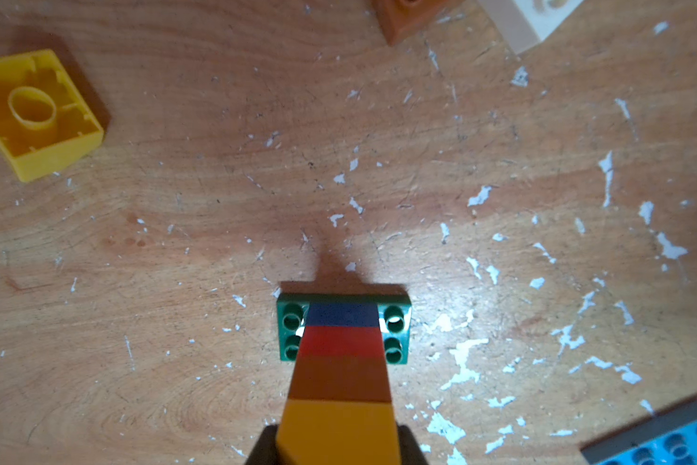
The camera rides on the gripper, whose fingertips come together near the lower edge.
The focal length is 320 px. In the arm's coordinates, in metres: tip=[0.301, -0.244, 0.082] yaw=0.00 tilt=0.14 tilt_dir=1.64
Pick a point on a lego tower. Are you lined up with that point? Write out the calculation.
Lego tower: pixel (340, 359)
Where the gripper would land: (333, 440)
Gap right in the picture ≈ 0.002 m
Gap up in the picture ≈ 0.013 m
Picture right, in the arm's axes = (cos(yaw), sin(yaw)) = (cos(0.00), sin(0.00)) = (1.000, 0.000)
Picture up, in the arm's axes = (-sin(yaw), cos(yaw)) = (0.000, 1.000)
Move = gap right * picture right + gap up * picture up = 0.002 * (1.000, 0.000) + 0.013 * (0.000, 1.000) = (0.002, 0.013) m
New position = tip + move = (0.301, -0.244) + (0.002, 0.013) = (0.303, -0.231) m
Distance to move = sqrt(0.002^2 + 0.013^2) = 0.013 m
Lined up (within 0.02 m)? 0.013 < 0.02, so yes
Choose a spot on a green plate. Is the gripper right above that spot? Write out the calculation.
Green plate: pixel (292, 325)
Where the gripper would land: (333, 440)
Gap right in the picture ≈ -0.020 m
Gap up in the picture ≈ 0.003 m
Picture right, in the arm's axes = (cos(yaw), sin(yaw)) = (cos(0.00), sin(0.00)) = (1.000, 0.000)
Picture up, in the arm's axes = (-sin(yaw), cos(yaw)) = (0.000, 1.000)
Move = gap right * picture right + gap up * picture up = -0.020 * (1.000, 0.000) + 0.003 * (0.000, 1.000) = (-0.020, 0.003) m
New position = tip + move = (0.301, -0.244) + (-0.020, 0.003) = (0.281, -0.241) m
Distance to move = sqrt((-0.020)^2 + 0.003^2) = 0.02022 m
Lined up (within 0.02 m)? 0.02022 >= 0.02, so no
